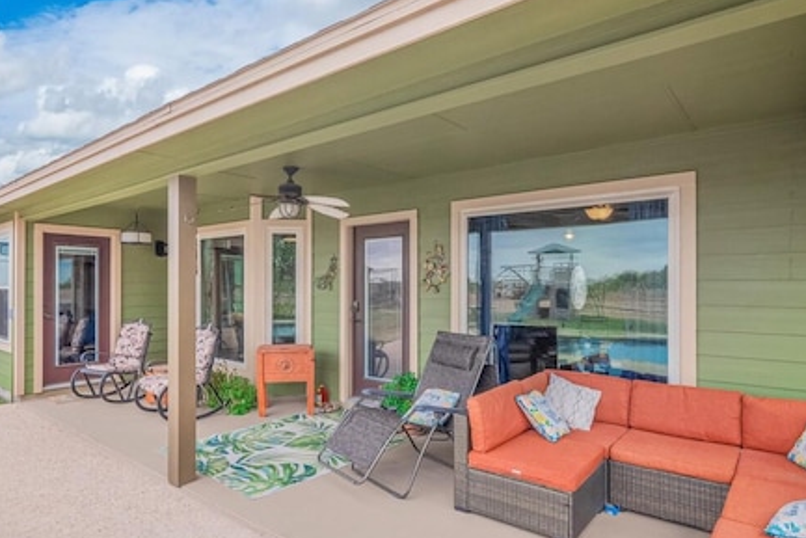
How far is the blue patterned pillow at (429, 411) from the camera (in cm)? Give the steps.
Opposite edges: (406, 423), (458, 393)
Physical span ≈ 44.1 cm
Span in the image = sqrt((458 - 406)^2 + (423 - 393)^2) = 60 px
Focal length ≈ 530 px
Distance = focal length * physical span / span in the image = 530 * 44.1 / 60 = 389.6 cm
